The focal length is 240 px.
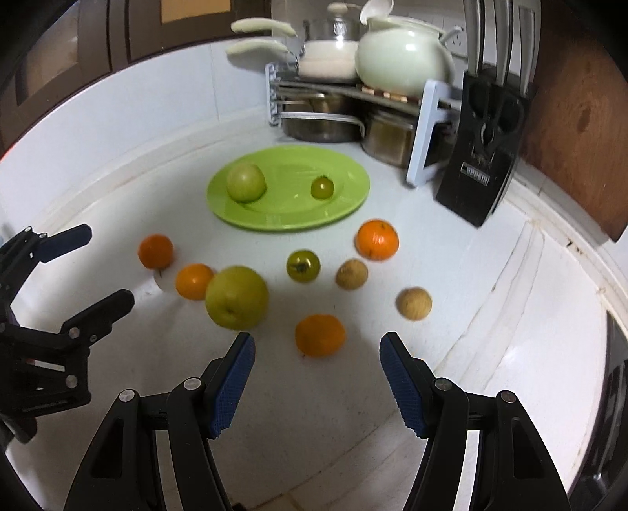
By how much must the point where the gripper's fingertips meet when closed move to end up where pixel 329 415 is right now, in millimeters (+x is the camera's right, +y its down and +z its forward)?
(7, 64, 17)

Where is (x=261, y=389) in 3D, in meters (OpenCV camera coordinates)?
(-0.041, 0.086, 0.157)

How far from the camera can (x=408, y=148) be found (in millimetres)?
346

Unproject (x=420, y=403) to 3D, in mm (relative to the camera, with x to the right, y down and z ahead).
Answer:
(34, 44, 65)

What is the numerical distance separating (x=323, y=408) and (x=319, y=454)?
3.5 centimetres

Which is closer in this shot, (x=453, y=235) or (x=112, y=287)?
(x=112, y=287)

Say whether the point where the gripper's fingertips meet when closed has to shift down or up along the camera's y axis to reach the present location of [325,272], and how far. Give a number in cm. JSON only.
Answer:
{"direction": "up", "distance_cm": 3.4}

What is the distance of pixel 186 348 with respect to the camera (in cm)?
17.3

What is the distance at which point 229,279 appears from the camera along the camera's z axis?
16.4cm

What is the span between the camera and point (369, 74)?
258 mm

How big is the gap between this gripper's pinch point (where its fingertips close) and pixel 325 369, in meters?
0.055

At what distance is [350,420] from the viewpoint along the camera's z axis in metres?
0.144

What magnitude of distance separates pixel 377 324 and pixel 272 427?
115 mm

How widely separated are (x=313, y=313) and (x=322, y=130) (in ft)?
1.222

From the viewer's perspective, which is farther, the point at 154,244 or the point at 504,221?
the point at 504,221

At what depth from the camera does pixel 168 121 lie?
14.53 inches

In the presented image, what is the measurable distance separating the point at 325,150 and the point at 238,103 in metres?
0.284

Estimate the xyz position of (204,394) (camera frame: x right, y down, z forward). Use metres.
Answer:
(-0.038, 0.042, 0.068)

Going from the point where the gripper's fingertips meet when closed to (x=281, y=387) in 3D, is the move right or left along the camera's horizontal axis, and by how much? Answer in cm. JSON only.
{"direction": "left", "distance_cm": 2.7}

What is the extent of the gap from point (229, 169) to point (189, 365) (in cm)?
28.5

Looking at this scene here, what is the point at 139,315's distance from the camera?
188mm

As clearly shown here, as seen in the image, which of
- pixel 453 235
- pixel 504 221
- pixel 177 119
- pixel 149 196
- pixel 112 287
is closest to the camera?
pixel 112 287

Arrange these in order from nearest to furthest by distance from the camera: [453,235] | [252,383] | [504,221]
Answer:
[252,383]
[453,235]
[504,221]

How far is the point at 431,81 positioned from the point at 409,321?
0.904ft

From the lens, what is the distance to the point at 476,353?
0.562 feet

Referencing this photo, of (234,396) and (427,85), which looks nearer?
(234,396)

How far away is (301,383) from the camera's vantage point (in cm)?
16.1
